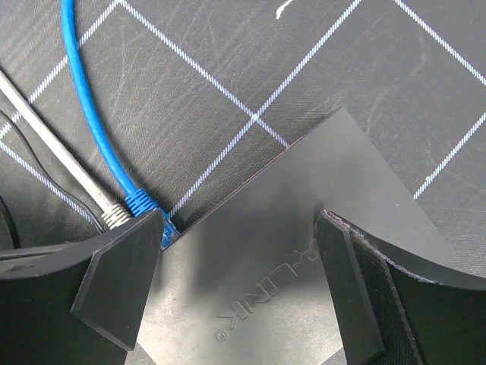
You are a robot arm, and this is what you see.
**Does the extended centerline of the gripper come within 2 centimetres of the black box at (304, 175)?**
No

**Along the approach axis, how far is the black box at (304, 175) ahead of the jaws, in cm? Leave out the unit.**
1.4

